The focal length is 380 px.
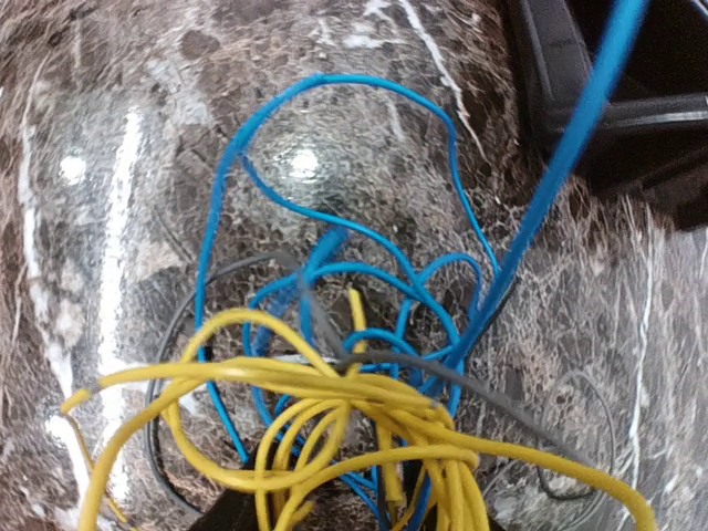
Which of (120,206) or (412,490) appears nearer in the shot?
(412,490)

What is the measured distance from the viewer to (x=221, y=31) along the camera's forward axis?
4.90 inches

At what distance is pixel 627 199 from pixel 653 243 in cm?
3.0

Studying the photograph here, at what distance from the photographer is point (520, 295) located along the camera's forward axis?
5.16 inches

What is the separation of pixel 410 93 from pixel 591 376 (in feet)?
0.444

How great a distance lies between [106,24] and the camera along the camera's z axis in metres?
0.114

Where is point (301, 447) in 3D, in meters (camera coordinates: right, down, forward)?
(-0.012, 0.051, 0.098)

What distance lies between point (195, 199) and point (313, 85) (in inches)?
2.36

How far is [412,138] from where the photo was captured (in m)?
0.133

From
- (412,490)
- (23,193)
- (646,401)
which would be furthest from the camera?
(646,401)

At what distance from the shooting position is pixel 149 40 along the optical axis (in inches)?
4.60

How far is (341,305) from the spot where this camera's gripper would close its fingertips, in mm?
45

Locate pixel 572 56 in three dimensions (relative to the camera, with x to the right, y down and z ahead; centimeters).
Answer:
(8.7, -7.9, 11.1)

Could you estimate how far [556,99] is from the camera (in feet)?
0.362

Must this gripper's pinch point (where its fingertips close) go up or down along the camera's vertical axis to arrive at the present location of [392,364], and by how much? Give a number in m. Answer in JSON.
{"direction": "up", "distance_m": 0.023}

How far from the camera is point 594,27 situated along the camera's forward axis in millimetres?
157

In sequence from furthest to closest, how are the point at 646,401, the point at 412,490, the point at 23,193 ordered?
the point at 646,401 → the point at 23,193 → the point at 412,490

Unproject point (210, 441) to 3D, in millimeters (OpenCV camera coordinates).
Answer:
(-39, 51, 98)

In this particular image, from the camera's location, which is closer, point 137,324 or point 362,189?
point 137,324

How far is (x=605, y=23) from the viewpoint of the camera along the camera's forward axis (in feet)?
0.499

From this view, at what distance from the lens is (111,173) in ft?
0.346

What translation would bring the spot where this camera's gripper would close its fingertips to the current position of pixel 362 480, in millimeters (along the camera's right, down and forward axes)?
(5, 13, 9)

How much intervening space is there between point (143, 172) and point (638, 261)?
0.729 feet

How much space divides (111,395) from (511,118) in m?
0.185

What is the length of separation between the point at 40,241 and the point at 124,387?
0.055 m

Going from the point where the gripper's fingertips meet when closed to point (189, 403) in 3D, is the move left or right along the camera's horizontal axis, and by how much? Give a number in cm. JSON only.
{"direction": "left", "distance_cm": 4.5}

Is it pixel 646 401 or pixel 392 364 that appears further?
pixel 646 401
